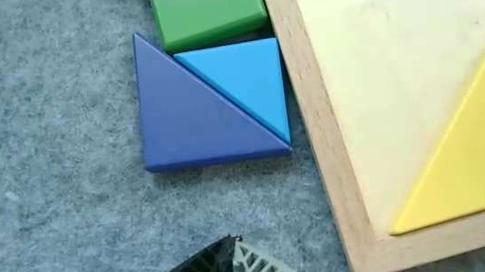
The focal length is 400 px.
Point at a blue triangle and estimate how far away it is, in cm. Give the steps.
Location: (245, 70)
Edges: (232, 99), (276, 40)
Size in the image = √((276 - 232)² + (99 - 40)²) = 74 px
Actual size ≈ 2.3 cm
Depth = focal length · actual size / size in the image = 400 · 2.3 / 74 = 12.4 cm
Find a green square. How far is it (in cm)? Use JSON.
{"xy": [203, 10], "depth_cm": 13.0}
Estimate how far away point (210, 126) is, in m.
0.126
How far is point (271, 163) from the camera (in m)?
0.133
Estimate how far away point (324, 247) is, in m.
0.129
